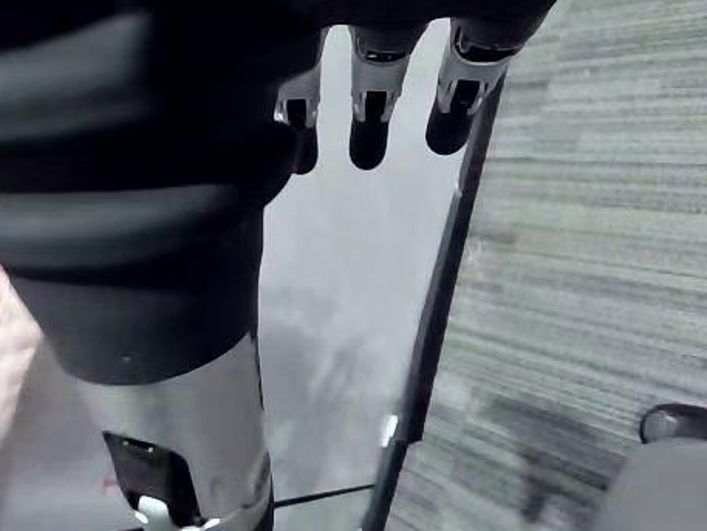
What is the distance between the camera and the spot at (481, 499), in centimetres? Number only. 62.1
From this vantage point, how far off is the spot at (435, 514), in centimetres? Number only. 64.3
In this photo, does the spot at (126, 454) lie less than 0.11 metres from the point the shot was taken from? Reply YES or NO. YES
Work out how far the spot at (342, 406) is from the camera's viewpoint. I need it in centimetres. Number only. 57.5
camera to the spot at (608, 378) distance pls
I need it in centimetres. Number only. 58.6
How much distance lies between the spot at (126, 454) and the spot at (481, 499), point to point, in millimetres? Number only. 650
